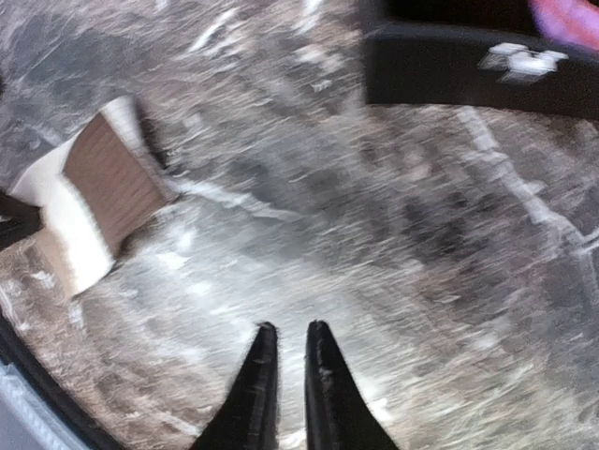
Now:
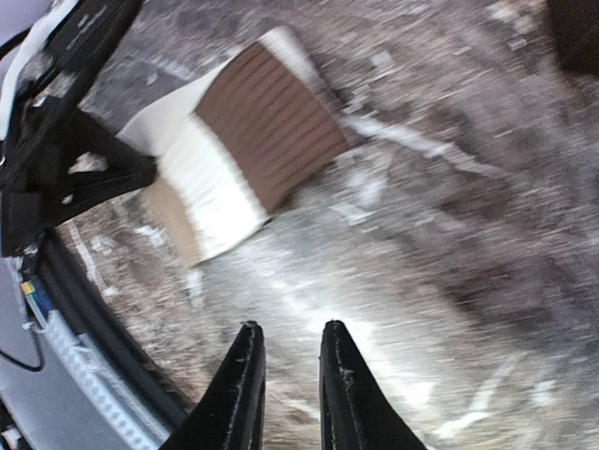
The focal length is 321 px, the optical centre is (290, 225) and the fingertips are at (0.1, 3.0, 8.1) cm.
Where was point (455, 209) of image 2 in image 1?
[255, 252]
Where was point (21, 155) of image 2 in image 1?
out of view
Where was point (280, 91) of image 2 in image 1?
[115, 155]
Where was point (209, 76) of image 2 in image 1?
[69, 142]
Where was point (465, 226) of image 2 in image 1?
[265, 266]
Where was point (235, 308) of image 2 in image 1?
[106, 338]
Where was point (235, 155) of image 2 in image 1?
[92, 208]
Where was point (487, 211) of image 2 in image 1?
[284, 252]
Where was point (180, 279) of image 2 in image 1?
[68, 315]
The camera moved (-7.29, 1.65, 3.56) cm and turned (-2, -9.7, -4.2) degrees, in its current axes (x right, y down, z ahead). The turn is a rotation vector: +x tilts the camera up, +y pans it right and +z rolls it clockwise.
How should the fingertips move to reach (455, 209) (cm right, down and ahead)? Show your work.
Match in image 1: (255, 252)
Lens distortion: too large to triangulate
Depth: about 14.7 cm
Right of the camera: about 8.3 cm
Down from the camera: about -0.8 cm
From the fingertips = (right, down, depth) - fingertips = (8.3, -0.8, 14.7) - (0.1, 3.0, 8.1) = (8.2, -3.8, 6.6) cm
Between the fingers? no
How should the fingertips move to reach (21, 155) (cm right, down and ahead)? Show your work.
Match in image 1: out of view, so can't triangulate
Depth: about 9.9 cm
Right of the camera: about -11.1 cm
Down from the camera: about -3.0 cm
From the fingertips = (right, down, depth) - fingertips = (-11.1, -3.0, 9.9) - (0.1, 3.0, 8.1) = (-11.2, -6.0, 1.8) cm
Between the fingers? no
